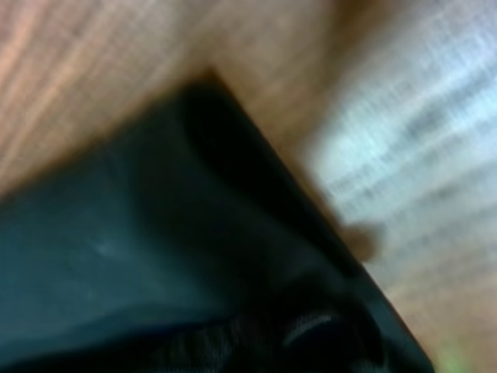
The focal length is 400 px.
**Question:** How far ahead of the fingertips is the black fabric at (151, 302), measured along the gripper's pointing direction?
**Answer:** The black fabric at (151, 302) is 3 centimeters ahead.

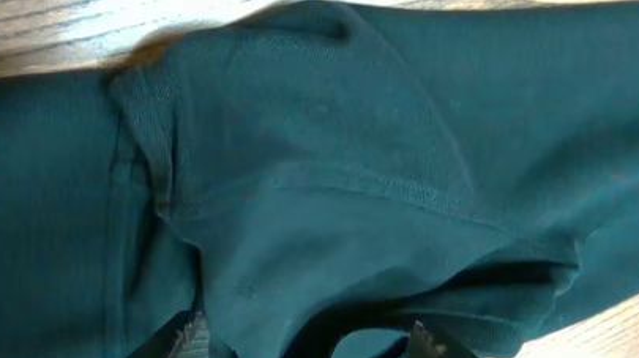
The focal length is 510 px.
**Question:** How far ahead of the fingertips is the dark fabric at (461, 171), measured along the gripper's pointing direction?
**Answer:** The dark fabric at (461, 171) is 12 centimeters ahead.

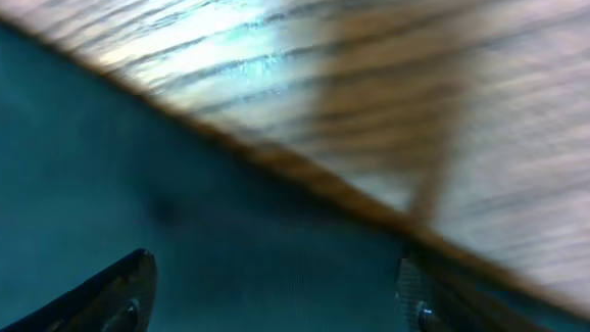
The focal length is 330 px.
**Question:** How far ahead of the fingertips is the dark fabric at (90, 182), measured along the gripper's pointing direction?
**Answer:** The dark fabric at (90, 182) is 2 centimeters ahead.

